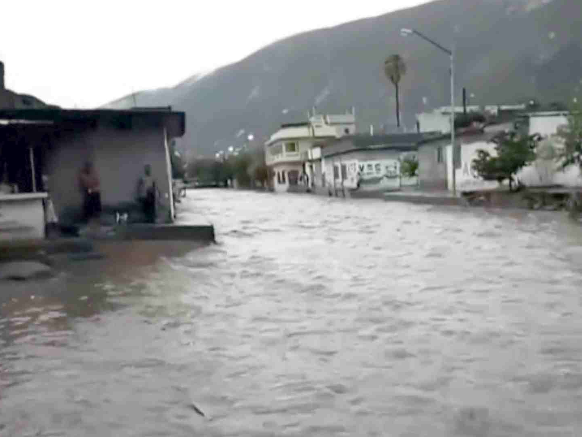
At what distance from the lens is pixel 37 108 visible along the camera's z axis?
20599mm

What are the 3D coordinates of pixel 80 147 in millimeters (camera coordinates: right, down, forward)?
(-5360, -1817, 21793)

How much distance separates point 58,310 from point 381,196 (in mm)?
39478

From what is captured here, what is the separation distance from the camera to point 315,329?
976 cm

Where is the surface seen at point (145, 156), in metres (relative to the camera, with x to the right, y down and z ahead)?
(-3.85, -1.63, 22.54)

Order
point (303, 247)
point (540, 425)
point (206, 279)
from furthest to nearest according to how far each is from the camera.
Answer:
1. point (303, 247)
2. point (206, 279)
3. point (540, 425)

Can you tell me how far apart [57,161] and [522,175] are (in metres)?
24.4

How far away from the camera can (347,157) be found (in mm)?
67694

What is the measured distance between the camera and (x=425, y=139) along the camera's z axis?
177ft

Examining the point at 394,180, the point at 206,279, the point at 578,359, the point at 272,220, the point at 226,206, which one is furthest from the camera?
the point at 394,180

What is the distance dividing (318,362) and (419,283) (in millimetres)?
5411

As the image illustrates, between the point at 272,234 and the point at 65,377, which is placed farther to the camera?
the point at 272,234

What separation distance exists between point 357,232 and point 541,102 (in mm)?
56502

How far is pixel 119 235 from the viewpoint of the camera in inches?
751

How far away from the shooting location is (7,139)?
772 inches

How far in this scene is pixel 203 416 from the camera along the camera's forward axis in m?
6.57

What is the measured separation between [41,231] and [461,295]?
31.0ft

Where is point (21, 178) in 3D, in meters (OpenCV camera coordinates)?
(-6.48, -0.96, 20.58)

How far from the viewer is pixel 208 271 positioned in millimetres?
15649

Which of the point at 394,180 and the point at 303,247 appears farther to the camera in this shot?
the point at 394,180

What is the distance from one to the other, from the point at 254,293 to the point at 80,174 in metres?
10.1

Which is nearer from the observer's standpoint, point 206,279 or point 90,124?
point 206,279

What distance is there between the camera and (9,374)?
8177 millimetres
